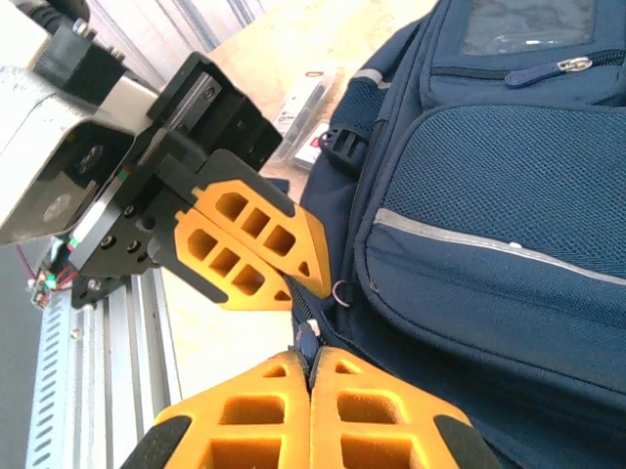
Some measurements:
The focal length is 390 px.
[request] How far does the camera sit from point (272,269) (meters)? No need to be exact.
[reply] About 0.15 meters.
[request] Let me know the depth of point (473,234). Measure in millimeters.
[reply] About 177 millimeters.
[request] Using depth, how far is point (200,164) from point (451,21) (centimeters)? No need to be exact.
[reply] About 25 centimeters.
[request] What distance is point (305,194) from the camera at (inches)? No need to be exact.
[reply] About 9 inches.
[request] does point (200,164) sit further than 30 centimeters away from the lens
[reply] No.
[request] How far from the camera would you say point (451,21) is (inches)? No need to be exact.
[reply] About 11 inches.
